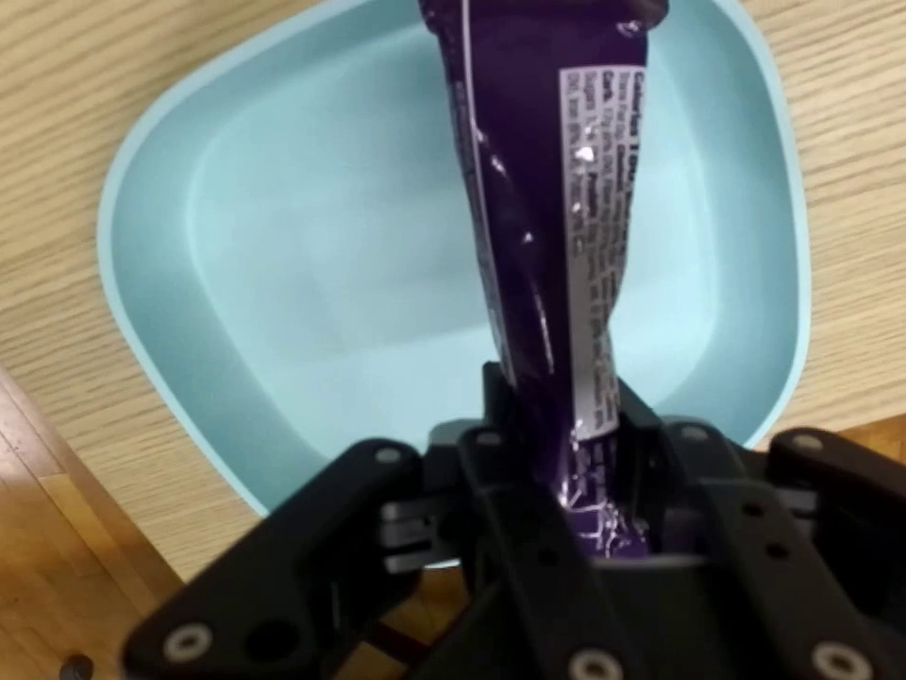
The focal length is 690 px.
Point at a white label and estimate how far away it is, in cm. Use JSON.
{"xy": [599, 88], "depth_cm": 11.3}
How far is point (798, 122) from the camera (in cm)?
19.5
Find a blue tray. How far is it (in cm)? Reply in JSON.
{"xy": [289, 261], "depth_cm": 21.3}
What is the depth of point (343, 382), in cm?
23.7
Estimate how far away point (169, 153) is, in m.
0.18
